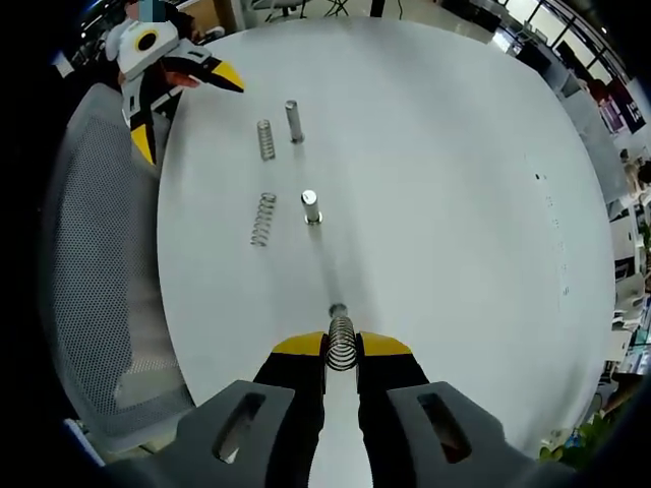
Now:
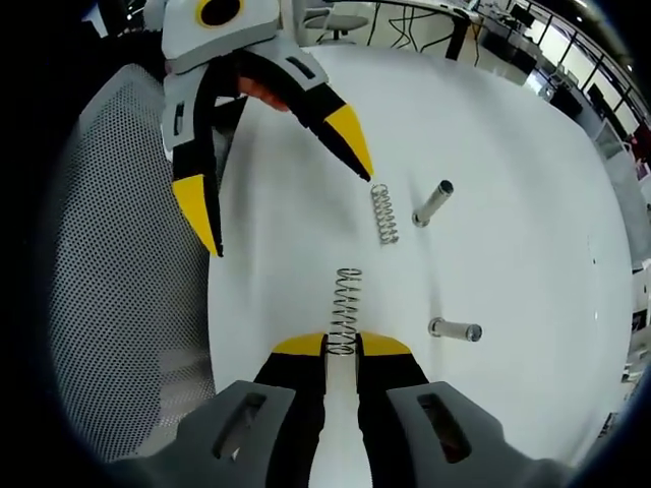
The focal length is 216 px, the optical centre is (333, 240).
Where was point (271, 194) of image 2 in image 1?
[194, 148]
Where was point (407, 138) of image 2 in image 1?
[296, 86]
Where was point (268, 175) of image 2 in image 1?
[193, 136]
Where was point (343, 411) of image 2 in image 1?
[245, 300]
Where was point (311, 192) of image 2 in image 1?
[219, 139]
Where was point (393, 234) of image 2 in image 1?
[273, 152]
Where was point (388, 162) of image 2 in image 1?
[276, 105]
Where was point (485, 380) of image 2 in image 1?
[386, 275]
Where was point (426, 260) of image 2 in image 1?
[302, 167]
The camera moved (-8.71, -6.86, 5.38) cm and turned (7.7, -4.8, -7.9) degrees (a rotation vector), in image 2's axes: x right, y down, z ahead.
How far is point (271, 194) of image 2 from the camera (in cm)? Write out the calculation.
In image 1: (194, 148)
Lens distortion: too large to triangulate
Estimated depth ≈ 19.8 cm
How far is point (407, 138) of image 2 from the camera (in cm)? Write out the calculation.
In image 1: (296, 86)
Lens distortion: too large to triangulate
Estimated depth ≈ 21.9 cm
